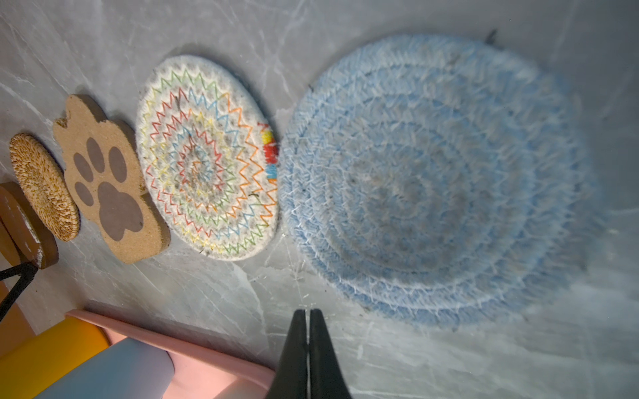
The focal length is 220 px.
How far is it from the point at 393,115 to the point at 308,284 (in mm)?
93

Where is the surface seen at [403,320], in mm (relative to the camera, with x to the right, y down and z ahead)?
(40, 52, 98)

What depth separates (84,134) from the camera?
16.2 cm

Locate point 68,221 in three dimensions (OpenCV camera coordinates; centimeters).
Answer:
(-24.1, 2.7, 22.2)

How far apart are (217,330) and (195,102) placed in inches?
6.29

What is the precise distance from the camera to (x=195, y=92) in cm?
11.1

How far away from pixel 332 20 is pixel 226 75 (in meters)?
0.05

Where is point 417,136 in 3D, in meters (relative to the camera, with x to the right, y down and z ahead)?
(0.036, -0.018, 0.076)

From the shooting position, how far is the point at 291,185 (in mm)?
102

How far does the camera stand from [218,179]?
122 millimetres

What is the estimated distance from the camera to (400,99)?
7.5 cm

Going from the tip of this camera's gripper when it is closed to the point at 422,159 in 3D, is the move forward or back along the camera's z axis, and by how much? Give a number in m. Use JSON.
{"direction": "back", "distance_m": 0.017}

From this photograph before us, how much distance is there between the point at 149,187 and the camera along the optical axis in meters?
0.15

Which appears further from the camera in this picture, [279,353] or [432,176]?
[279,353]

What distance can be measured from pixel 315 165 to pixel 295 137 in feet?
0.04

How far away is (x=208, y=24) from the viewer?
0.10 meters

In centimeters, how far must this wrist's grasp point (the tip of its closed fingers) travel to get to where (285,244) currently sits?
4.1

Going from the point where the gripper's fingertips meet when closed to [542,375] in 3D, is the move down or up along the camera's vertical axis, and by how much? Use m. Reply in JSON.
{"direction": "down", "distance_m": 0.017}

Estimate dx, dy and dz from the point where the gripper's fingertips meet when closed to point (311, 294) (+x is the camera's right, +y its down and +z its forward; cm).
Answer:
(0.0, 0.3, 3.3)

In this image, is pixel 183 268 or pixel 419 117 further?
pixel 183 268

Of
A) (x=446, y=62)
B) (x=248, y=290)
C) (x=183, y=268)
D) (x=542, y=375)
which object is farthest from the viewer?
(x=183, y=268)

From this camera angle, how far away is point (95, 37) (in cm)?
13.7

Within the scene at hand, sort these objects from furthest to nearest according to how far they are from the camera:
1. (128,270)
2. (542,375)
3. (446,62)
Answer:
1. (128,270)
2. (542,375)
3. (446,62)

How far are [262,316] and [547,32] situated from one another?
0.582 ft

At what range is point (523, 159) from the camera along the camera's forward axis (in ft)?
0.22

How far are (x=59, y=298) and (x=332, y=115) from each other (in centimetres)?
50.4

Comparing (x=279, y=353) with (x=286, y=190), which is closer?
(x=286, y=190)
